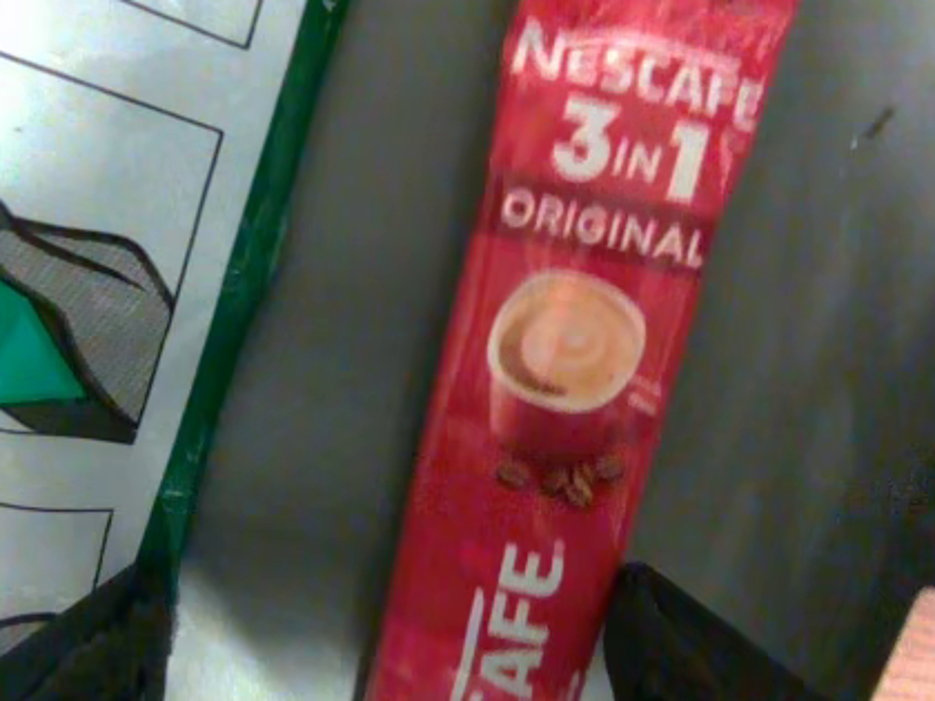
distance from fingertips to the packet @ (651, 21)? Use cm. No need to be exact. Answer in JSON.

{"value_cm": 8}

